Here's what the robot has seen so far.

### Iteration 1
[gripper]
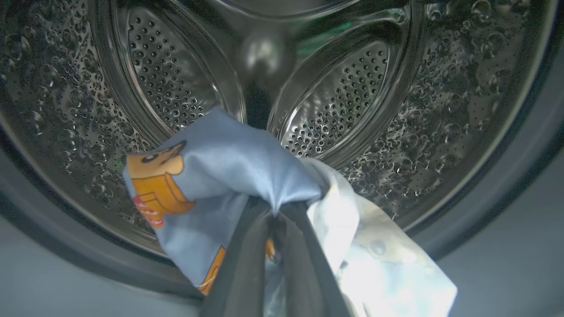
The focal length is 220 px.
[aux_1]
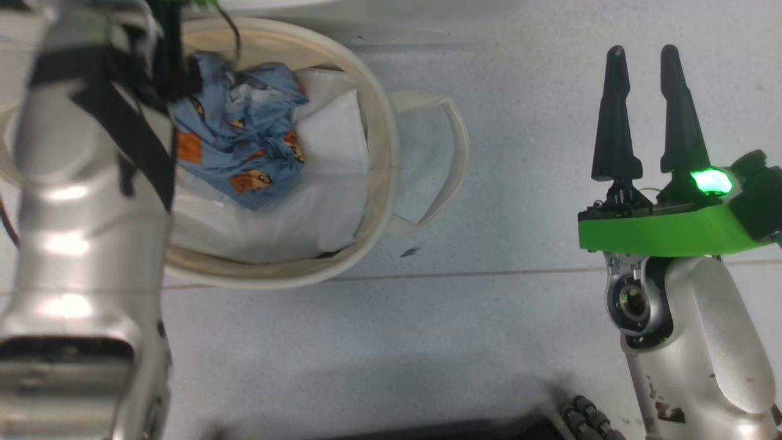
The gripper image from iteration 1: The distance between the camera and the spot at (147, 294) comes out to 0.15 m.

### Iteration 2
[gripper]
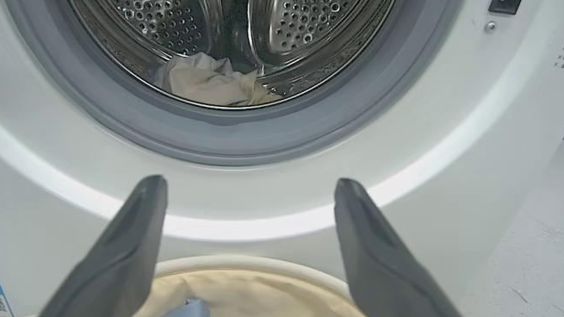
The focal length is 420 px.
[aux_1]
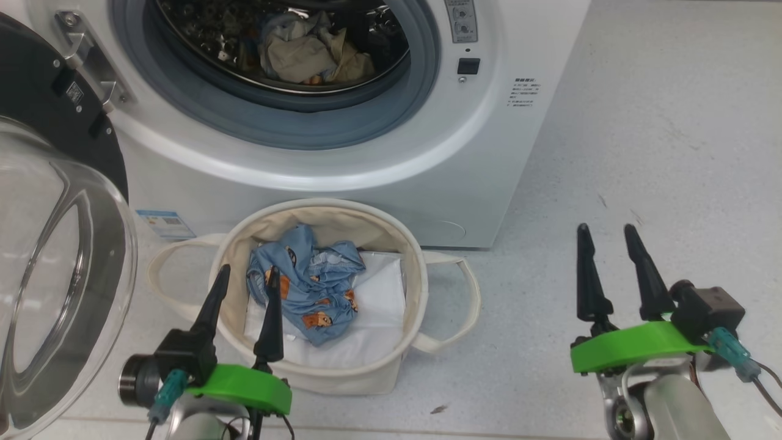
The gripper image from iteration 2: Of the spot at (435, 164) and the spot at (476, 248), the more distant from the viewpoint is the spot at (476, 248).
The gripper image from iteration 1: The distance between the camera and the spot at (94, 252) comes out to 0.15 m.
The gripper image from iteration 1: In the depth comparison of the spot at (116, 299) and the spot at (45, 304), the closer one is the spot at (45, 304).
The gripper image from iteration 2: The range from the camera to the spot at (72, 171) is 0.38 m.
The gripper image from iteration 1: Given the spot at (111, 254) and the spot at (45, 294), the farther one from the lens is the spot at (111, 254).
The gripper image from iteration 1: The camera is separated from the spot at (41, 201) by 0.14 m.
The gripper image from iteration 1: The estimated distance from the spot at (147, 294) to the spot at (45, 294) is 0.06 m.
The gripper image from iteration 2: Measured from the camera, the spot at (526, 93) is 0.35 m away.
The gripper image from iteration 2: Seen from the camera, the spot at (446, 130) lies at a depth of 0.38 m.
